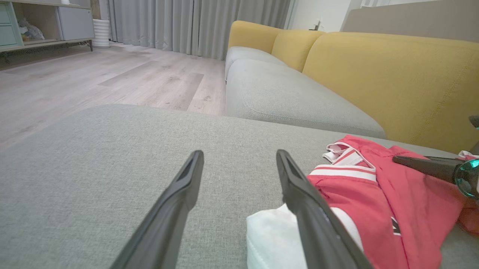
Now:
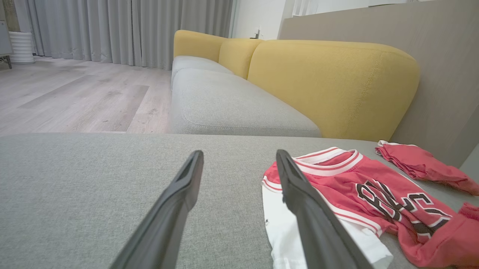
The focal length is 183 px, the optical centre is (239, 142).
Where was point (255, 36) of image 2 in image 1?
[314, 28]
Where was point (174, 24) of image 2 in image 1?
[232, 15]
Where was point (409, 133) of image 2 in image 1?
out of view
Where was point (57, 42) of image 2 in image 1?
[128, 29]
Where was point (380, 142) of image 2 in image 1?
[462, 153]
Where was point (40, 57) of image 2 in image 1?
[114, 43]
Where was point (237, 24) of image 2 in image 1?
[295, 14]
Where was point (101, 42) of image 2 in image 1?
[164, 31]
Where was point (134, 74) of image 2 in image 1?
[191, 62]
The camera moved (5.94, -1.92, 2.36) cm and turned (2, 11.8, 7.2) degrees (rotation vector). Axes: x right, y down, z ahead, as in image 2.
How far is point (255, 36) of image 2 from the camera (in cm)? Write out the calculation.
Match in image 1: (314, 28)
Lens distortion: small
Corrected for the turn = (314, 28) rotated by (-2, -11.8, -7.2) degrees = (259, 37)
Shift in x = 259 - 255 = 4 px, too small to triangulate
Estimated depth: about 220.6 cm
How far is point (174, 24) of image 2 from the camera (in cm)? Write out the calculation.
Match in image 1: (232, 15)
Lens distortion: small
Corrected for the turn = (232, 15) rotated by (-2, -11.8, -7.2) degrees = (178, 24)
Shift in x = 178 - 174 = 4 px, too small to triangulate
Estimated depth: about 301.4 cm
